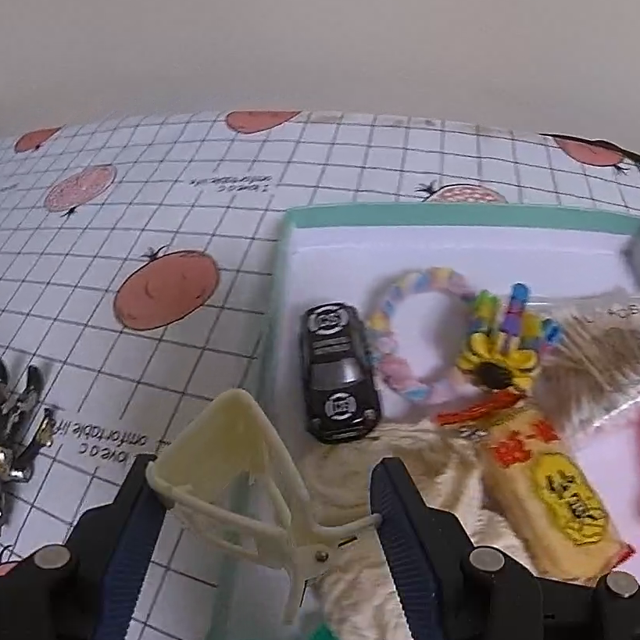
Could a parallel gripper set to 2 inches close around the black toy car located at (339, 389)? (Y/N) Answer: Y.
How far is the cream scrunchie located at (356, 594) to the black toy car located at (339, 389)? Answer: 3.4 inches.
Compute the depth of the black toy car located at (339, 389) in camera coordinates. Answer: 7.9 inches.
